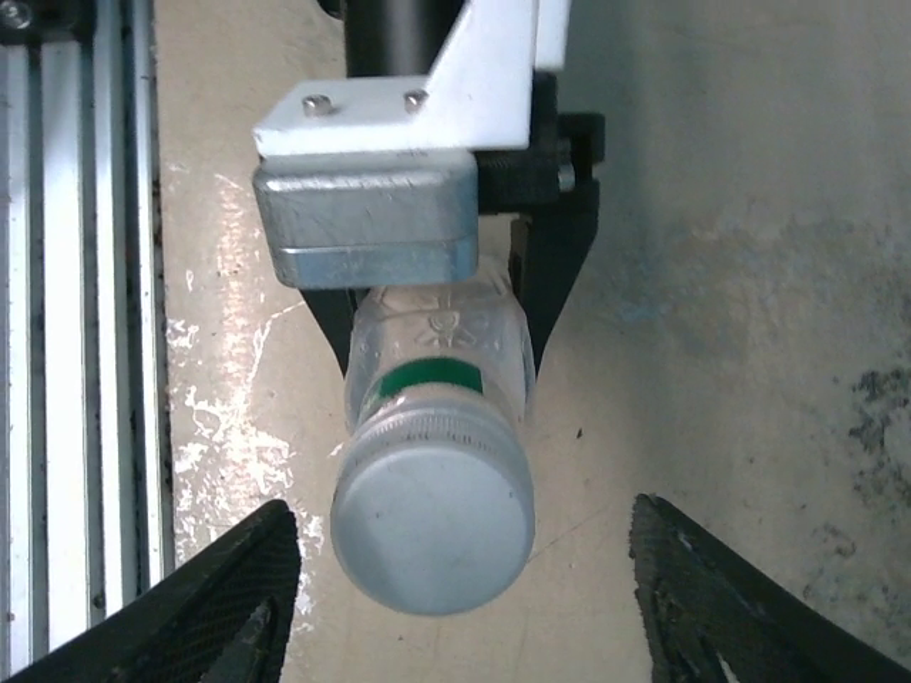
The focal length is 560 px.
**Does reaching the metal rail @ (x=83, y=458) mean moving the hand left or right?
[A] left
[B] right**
[A]

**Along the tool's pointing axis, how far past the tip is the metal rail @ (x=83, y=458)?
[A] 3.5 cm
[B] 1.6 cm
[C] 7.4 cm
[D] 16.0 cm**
[D]

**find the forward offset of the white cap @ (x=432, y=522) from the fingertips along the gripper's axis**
0.6 cm

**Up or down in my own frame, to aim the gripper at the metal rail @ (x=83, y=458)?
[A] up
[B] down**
[B]

